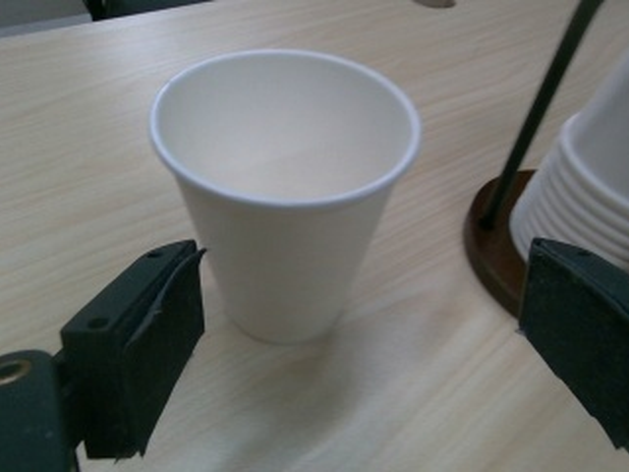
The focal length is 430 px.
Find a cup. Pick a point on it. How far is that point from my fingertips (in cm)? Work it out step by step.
Where the fingertips would meet: at (357, 264), depth ≈ 11.4 cm
Cup: at (289, 185), depth ≈ 17.0 cm
Ahead = object depth - fingertip depth = 17.0 - 11.4 = 5.6 cm
Right of the fingertips ≈ -2.2 cm
Down from the fingertips ≈ -2.8 cm
Straight-line distance = √(ahead² + right² + down²) = √(5.6² + (-2.2)² + (-2.8)²) = 6.6 cm
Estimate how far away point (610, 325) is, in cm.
7.0
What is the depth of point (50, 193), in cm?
21.6
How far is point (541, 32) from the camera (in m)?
0.401
